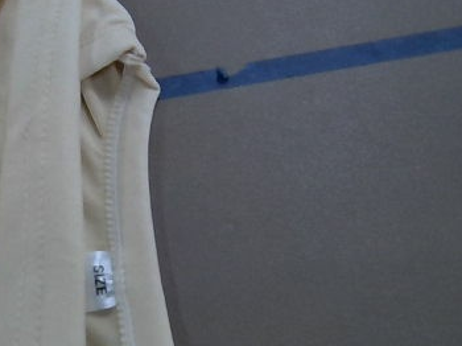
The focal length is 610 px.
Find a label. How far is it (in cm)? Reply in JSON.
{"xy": [99, 281], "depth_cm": 19.4}
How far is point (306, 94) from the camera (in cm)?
22.5
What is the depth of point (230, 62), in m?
0.23
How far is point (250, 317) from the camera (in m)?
0.19
